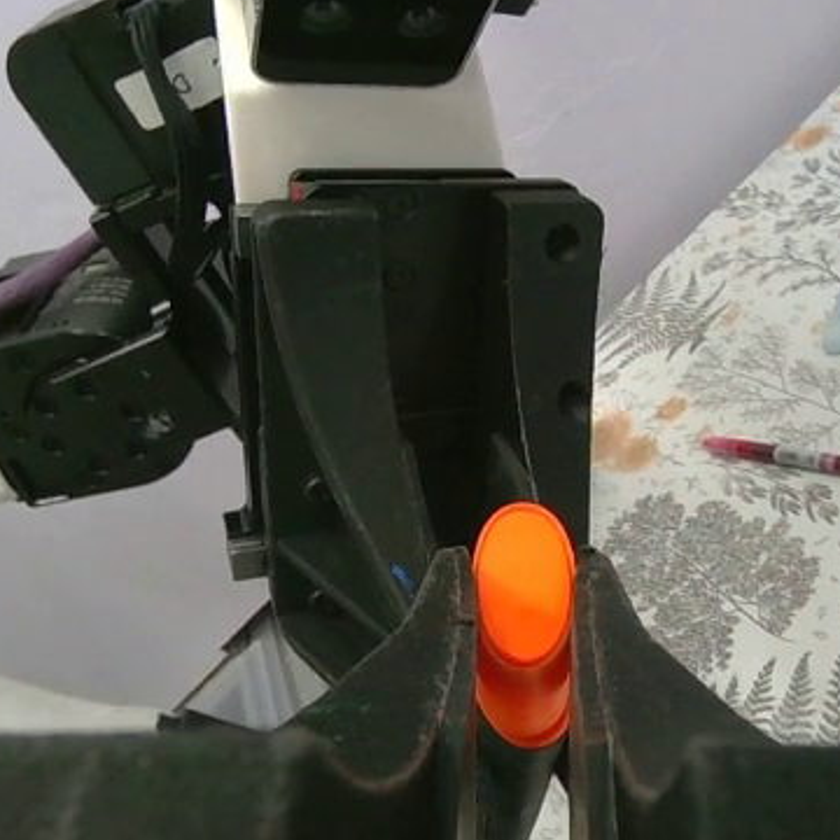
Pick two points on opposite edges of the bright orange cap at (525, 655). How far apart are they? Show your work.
Physical size ≈ 3.6 cm
Endpoints: (525, 502), (525, 747)
Size in the image = 747 - 502 = 245 px
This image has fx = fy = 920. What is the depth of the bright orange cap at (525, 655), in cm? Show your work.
Distance = focal length × physical size / size in the image = 920 × 3.6 / 245 = 13.5 cm
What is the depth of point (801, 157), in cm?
70.3
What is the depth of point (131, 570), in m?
0.713
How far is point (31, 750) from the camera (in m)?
0.035
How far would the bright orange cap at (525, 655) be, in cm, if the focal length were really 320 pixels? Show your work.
Distance = focal length × physical size / size in the image = 320 × 3.6 / 245 = 4.7 cm
